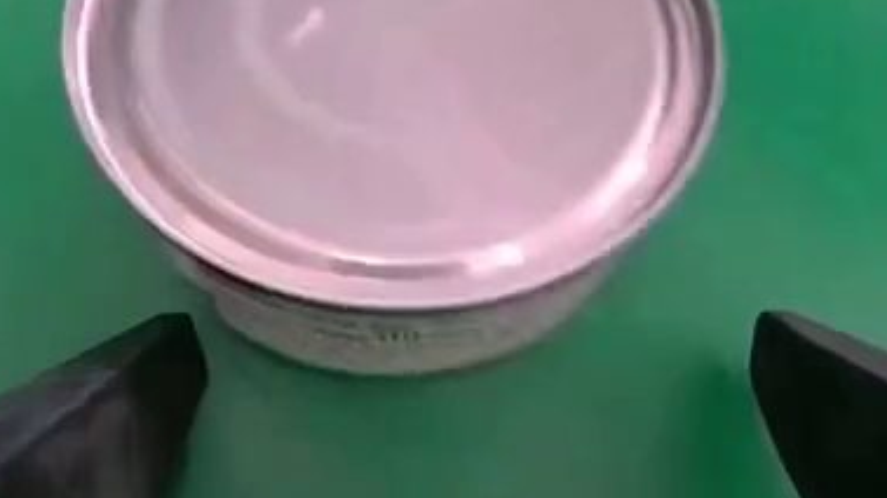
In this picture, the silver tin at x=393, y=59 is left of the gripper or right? Left
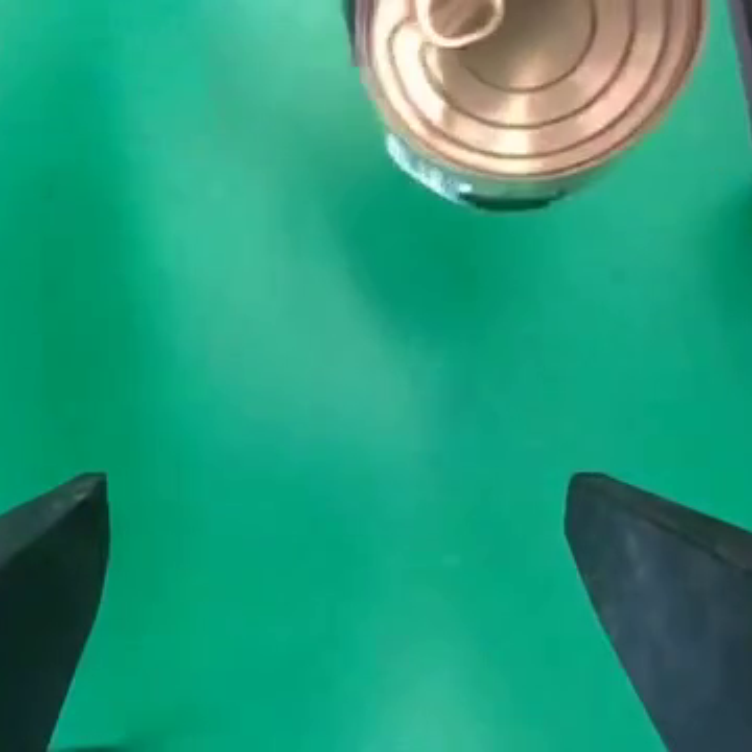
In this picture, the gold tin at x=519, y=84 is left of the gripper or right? Right
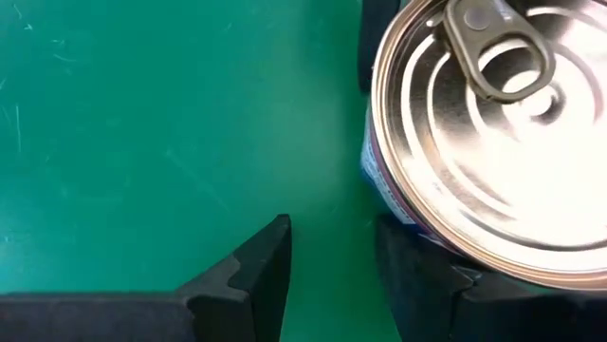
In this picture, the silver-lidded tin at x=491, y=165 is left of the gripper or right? Right
